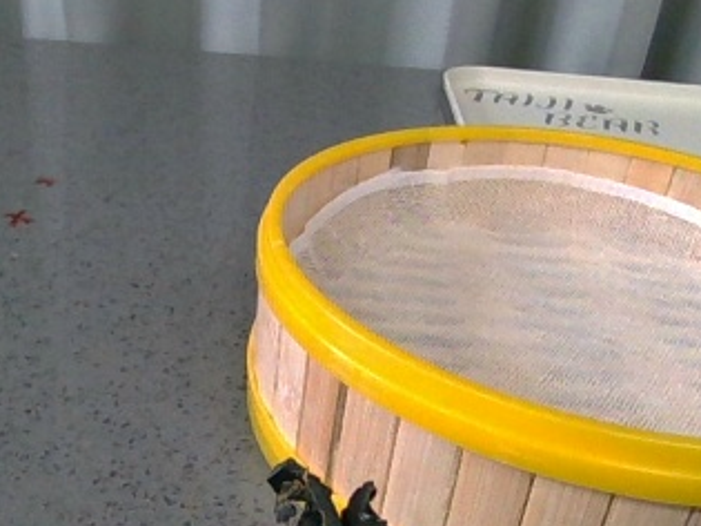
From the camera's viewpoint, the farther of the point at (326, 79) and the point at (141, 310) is the point at (326, 79).
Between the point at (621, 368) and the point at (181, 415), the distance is 14.6 cm.
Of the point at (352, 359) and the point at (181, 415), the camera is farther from the point at (181, 415).
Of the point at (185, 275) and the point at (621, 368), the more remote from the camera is the point at (185, 275).
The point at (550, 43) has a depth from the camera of 74.7 cm.
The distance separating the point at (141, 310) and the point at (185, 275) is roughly 3.7 cm.
